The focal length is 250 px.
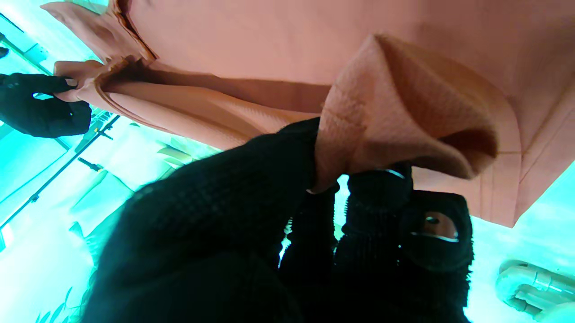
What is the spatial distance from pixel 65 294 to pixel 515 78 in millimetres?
1008

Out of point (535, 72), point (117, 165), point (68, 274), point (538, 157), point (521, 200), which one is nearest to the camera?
point (535, 72)

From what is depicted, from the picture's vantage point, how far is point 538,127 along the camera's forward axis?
124mm

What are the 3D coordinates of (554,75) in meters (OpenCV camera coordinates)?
(0.113, -0.039, 0.102)

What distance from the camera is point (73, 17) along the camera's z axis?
33.8 centimetres

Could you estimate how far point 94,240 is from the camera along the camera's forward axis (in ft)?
2.465

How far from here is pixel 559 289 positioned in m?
0.223

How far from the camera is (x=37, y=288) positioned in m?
0.732

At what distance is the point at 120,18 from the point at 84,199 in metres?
0.910

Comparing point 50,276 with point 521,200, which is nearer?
point 521,200

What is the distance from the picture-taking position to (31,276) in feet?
2.530

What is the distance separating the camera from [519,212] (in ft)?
0.592

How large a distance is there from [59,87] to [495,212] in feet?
1.772

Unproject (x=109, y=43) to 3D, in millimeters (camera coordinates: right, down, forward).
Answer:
(-256, -172, 342)

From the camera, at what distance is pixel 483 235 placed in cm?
23.5

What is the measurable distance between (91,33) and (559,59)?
1.601 ft

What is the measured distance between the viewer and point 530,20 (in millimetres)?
92

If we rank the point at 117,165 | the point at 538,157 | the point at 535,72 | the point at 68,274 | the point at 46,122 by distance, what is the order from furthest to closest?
the point at 117,165, the point at 68,274, the point at 46,122, the point at 538,157, the point at 535,72

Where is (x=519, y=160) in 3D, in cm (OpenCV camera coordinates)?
(13.7, -0.3, 14.5)

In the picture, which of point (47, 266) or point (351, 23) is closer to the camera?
point (351, 23)

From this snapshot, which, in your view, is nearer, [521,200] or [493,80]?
[493,80]

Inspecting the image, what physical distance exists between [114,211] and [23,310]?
35.7 cm

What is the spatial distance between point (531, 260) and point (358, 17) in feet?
0.880
